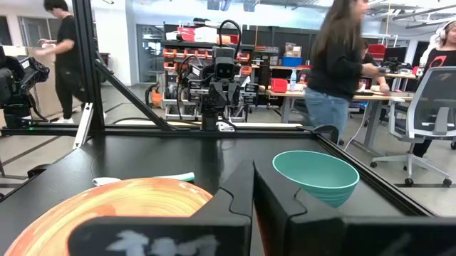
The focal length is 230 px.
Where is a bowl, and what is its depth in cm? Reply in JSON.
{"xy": [326, 177], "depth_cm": 46.5}
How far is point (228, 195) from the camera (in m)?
0.067
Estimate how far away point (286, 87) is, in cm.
212.0
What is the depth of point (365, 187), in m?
0.485
